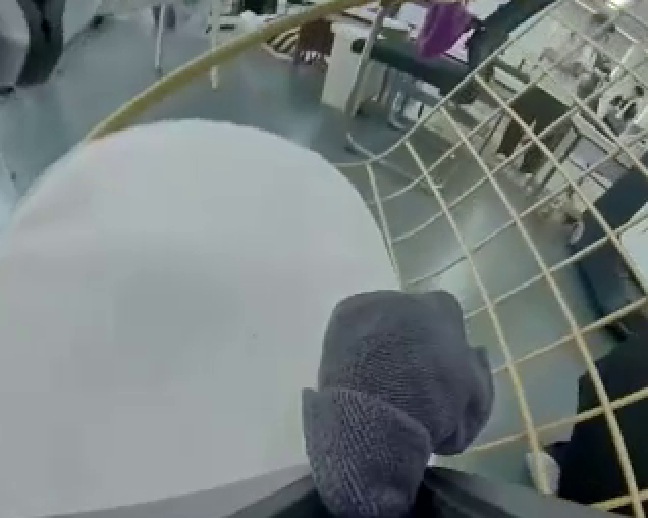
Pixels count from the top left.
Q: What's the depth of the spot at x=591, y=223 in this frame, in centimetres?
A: It's roughly 117.1 centimetres from the lens.
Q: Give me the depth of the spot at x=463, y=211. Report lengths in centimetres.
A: Around 123.0 centimetres.
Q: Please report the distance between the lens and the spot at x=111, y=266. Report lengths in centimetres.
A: I'd say 18.2 centimetres.
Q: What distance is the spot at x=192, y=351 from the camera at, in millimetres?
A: I'd say 160 millimetres.
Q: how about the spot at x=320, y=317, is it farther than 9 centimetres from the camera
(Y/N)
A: Y
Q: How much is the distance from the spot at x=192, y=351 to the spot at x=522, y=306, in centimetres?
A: Around 112.9 centimetres, point to point.
